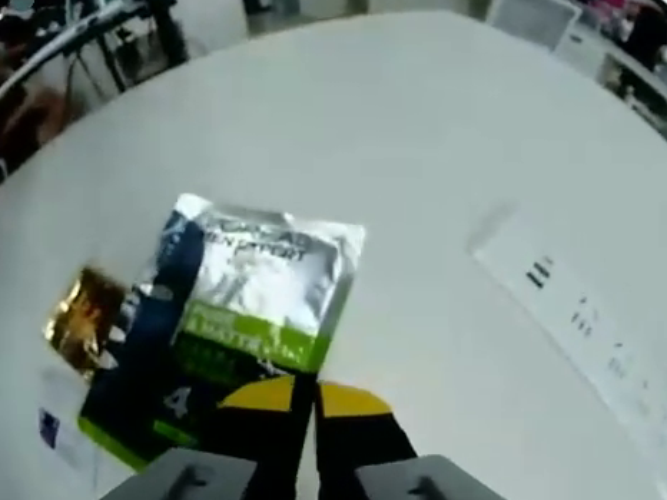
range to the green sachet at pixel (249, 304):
14.8 cm.
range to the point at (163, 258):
16.3 cm.
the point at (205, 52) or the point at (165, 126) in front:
The point at (165, 126).
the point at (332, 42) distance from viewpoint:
36.6 cm.
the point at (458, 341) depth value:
13.5 cm.
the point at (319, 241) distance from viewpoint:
17.0 cm.
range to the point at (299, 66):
31.2 cm.
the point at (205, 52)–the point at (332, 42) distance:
144.3 cm.
